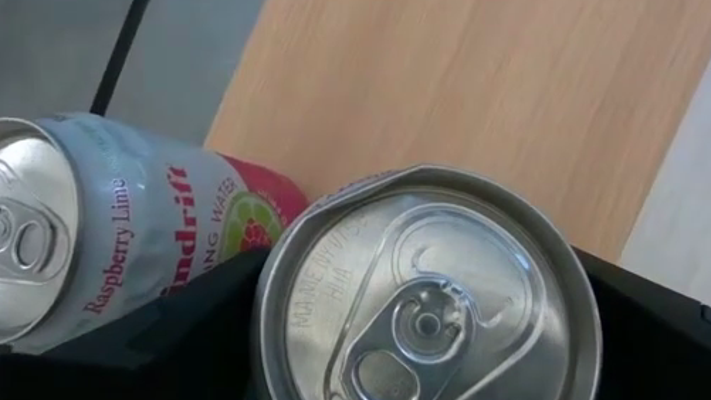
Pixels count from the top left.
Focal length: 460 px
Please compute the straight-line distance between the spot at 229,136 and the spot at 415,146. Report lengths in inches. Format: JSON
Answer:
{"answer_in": 4.1}
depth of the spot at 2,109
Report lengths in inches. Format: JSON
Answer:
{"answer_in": 65.7}
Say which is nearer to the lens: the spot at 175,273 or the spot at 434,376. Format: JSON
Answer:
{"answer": "spot at 434,376"}
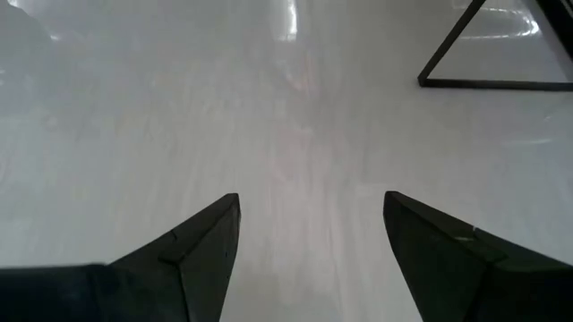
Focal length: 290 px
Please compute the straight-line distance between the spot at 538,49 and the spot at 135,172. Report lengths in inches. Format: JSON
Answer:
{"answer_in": 17.8}
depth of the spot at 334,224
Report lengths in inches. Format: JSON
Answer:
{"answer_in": 9.1}
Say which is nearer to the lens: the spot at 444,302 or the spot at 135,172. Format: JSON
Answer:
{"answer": "spot at 444,302"}
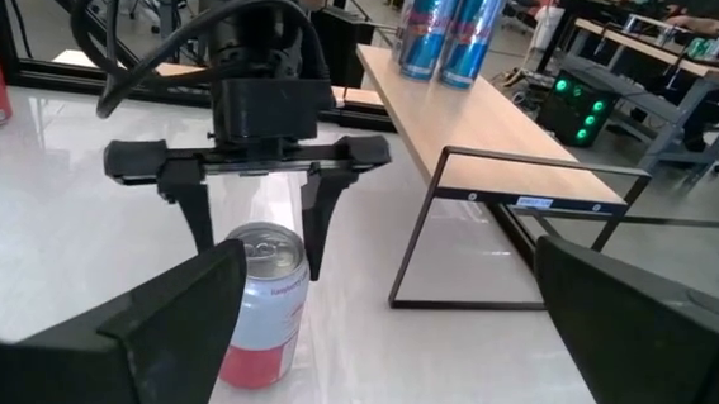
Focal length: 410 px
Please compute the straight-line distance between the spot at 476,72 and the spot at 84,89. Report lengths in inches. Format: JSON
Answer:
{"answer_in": 23.5}
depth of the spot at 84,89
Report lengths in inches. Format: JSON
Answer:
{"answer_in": 24.6}
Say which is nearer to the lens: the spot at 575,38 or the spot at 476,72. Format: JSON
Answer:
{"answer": "spot at 476,72"}
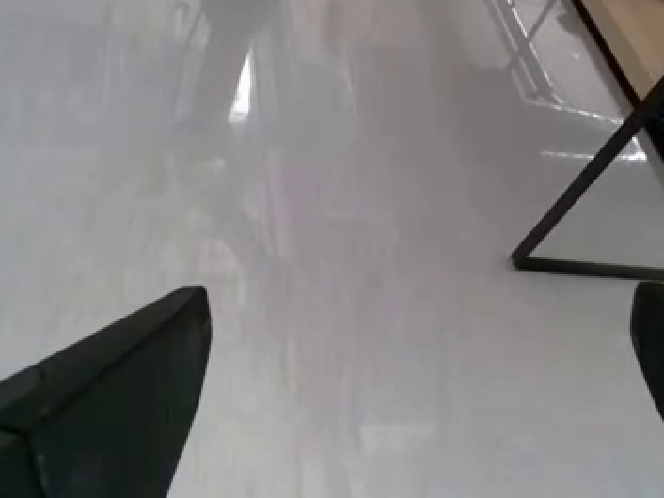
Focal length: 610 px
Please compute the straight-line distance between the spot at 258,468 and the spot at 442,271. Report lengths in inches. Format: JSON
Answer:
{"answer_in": 6.4}
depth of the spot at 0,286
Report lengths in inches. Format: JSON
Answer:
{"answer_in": 11.4}
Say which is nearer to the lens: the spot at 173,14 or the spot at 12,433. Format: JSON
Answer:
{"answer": "spot at 12,433"}
